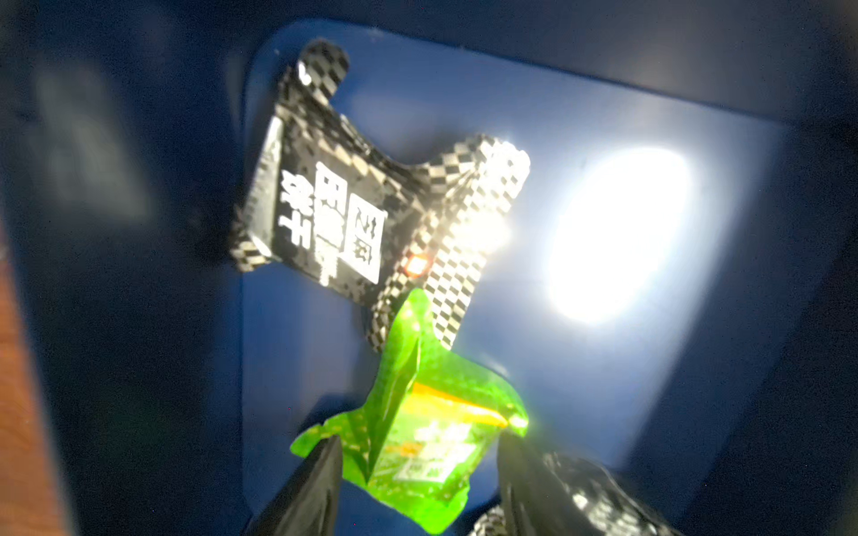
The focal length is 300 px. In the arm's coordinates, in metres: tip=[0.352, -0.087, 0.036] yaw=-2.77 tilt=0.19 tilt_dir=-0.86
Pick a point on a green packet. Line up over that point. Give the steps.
Green packet: pixel (417, 432)
Where the gripper would land: (424, 442)
Error right in the picture ≈ -0.002 m
Error up in the picture ≈ 0.007 m
Picture right, in the arm's axes = (cos(yaw), sin(yaw)) = (cos(-2.77), sin(-2.77)) = (-0.932, -0.363)
Picture up, in the arm's axes = (-sin(yaw), cos(yaw)) = (0.363, -0.932)
Move = error right × picture right + error up × picture up = -0.002 × (-0.932, -0.363) + 0.007 × (0.363, -0.932) = (0.004, -0.006) m
New position = tip + move = (0.352, -0.087) + (0.004, -0.006) = (0.356, -0.093) m
Distance to move = √(0.004² + (-0.006)²) = 0.007 m
Lined up before the move (within 0.02 m)? 0.007 < 0.02, so yes
